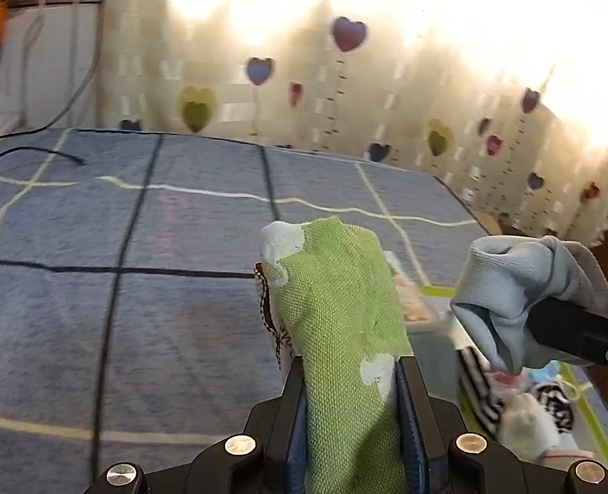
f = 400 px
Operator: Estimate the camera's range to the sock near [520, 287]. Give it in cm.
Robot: 12.4 centimeters.
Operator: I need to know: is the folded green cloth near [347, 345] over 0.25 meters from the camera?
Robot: No.
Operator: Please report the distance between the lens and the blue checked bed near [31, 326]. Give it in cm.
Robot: 26.2 centimeters.
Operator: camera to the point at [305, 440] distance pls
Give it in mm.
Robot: 91 millimeters.
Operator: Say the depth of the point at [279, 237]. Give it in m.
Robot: 0.135 meters.
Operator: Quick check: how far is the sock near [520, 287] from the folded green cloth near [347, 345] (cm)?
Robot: 6.8 centimeters.
